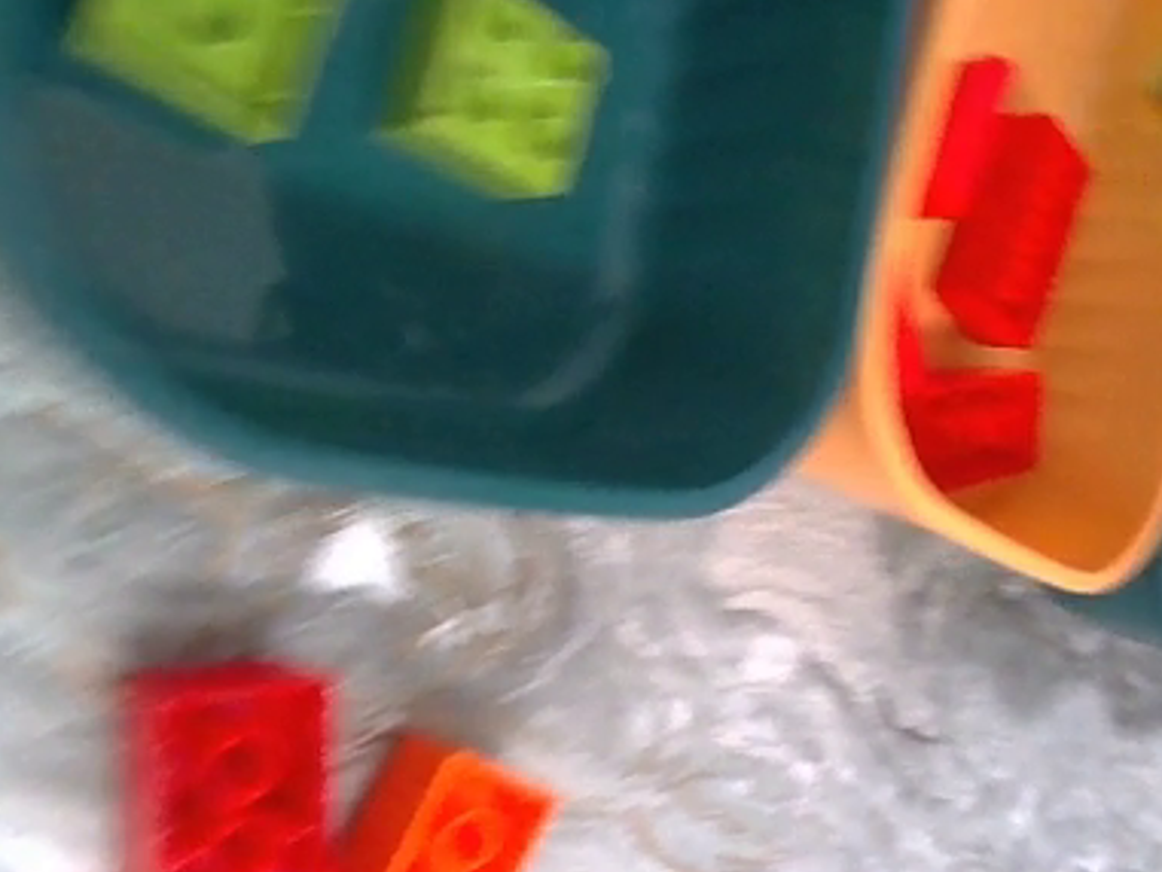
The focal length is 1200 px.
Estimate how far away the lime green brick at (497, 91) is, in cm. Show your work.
Physical span ~ 3.6 cm
Edge pixels: (457, 170), (541, 7)
Span in pixels = sqrt((541 - 457)**2 + (170 - 7)**2) = 183 px
Distance = focal length * physical span / span in pixels = 1200 * 3.6 / 183 = 23.6 cm
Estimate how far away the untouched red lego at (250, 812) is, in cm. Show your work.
Physical span ~ 3.3 cm
Edge pixels: (129, 812), (327, 812)
Span in pixels = 327 - 129 = 198 px
Distance = focal length * physical span / span in pixels = 1200 * 3.3 / 198 = 20.0 cm
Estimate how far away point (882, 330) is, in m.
0.254
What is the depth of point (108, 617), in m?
0.212
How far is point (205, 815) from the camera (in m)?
0.211
